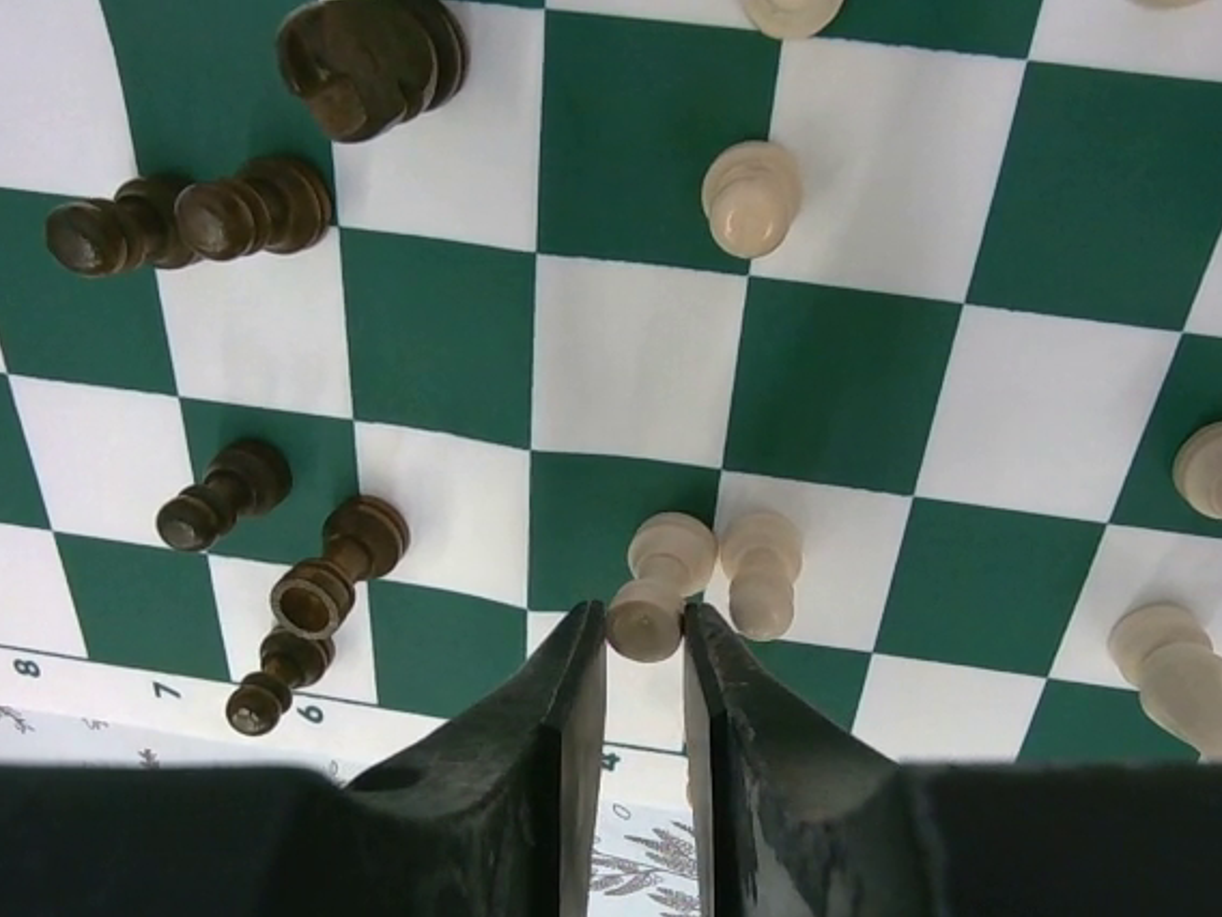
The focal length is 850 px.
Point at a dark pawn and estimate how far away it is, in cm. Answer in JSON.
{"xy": [246, 483], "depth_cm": 16.5}
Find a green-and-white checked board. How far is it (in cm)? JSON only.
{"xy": [964, 375], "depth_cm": 14.9}
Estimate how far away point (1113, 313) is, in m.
0.142
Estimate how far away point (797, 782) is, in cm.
7.4
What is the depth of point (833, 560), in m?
0.170
